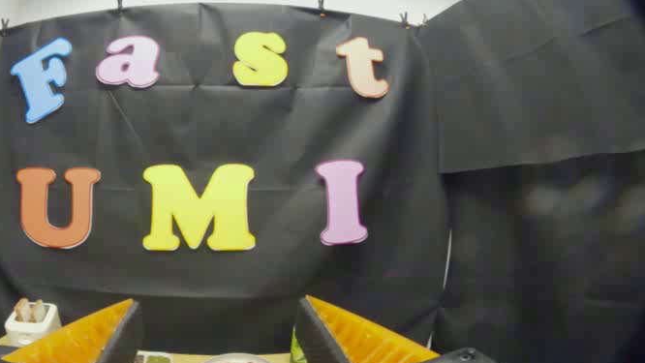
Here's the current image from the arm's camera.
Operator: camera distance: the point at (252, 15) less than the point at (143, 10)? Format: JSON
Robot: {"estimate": false}
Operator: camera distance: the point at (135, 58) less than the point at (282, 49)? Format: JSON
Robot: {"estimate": true}
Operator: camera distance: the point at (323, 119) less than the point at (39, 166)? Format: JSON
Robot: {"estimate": false}
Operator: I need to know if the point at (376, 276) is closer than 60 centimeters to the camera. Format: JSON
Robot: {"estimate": false}
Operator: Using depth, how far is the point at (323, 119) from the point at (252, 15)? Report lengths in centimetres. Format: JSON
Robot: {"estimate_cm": 55.9}
